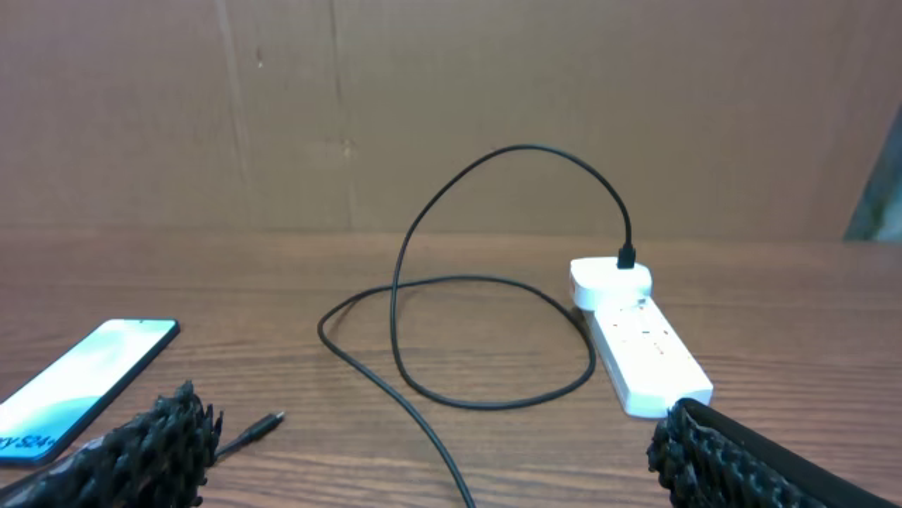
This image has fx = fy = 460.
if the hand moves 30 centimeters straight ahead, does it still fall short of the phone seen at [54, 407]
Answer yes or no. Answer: no
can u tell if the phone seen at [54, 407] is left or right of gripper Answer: left
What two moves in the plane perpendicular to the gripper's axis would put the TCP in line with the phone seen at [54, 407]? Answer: 29.3 centimeters to the left, then 17.3 centimeters down
